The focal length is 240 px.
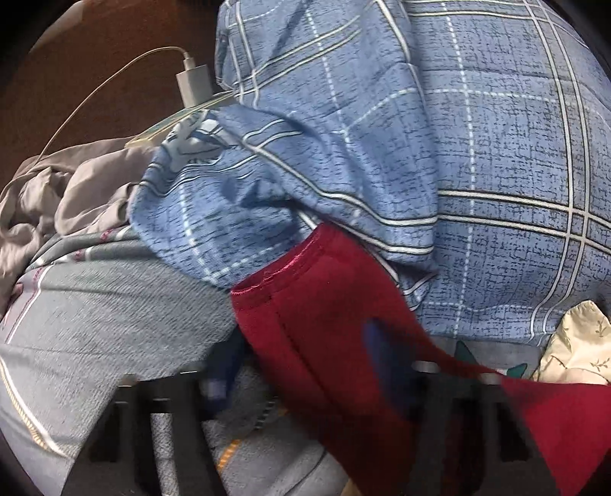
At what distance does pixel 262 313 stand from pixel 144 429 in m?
0.068

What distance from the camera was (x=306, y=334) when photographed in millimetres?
98

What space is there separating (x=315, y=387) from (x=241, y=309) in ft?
0.153

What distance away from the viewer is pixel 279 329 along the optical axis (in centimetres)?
9.8

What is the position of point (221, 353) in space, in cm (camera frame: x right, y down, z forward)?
(-3.2, 3.5, 8.1)

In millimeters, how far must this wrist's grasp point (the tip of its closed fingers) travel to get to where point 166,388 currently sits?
85

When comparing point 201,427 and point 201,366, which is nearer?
point 201,427

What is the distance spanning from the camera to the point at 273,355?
0.313 feet

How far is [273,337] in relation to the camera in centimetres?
9.7

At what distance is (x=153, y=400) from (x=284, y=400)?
0.187ft

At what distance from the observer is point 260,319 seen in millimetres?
99

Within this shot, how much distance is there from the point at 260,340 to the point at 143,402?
0.186 ft

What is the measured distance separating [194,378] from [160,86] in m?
0.365

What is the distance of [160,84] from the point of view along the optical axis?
0.705 feet

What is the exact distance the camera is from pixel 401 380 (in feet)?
0.221

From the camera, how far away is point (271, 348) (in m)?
0.096

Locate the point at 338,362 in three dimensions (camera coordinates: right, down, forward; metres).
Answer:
(0.014, 0.043, 0.094)

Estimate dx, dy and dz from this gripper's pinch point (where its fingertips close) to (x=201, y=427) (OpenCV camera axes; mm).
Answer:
(-29, 11, -82)

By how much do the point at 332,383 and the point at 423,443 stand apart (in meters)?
0.055

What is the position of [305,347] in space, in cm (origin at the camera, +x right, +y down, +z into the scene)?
(-0.1, 3.7, 9.6)

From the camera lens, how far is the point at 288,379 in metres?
0.093
